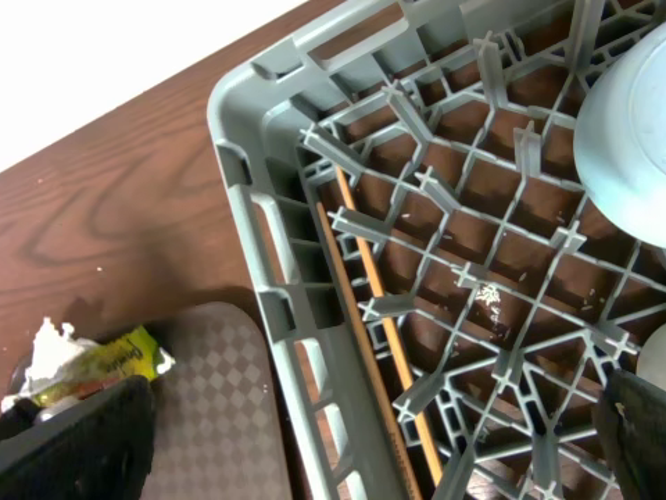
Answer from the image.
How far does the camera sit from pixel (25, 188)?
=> about 50.8 cm
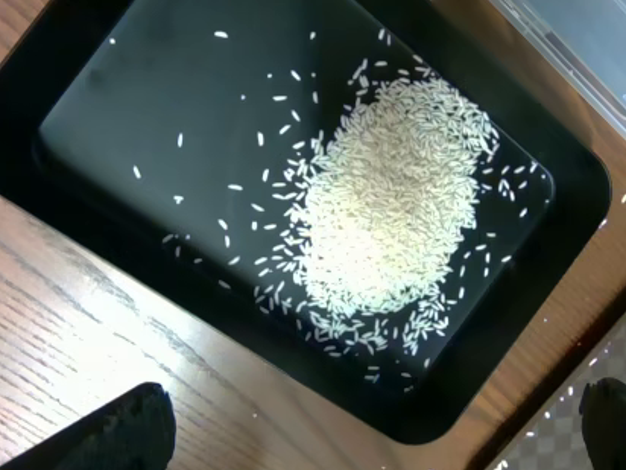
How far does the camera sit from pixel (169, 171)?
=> about 26.9 cm
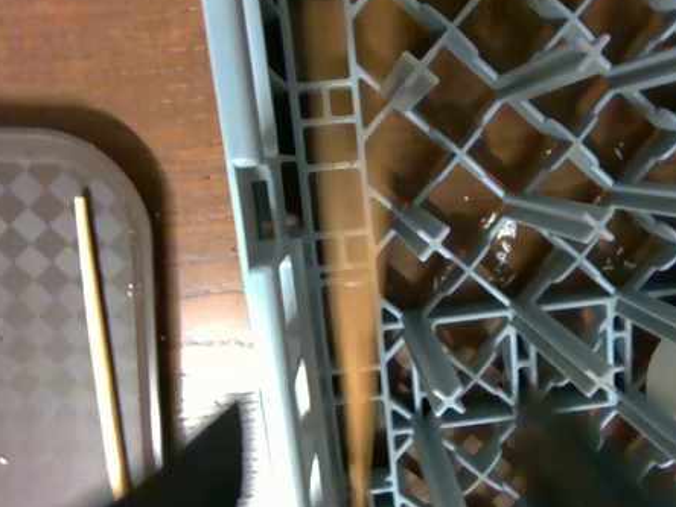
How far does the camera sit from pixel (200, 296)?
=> about 25.2 cm
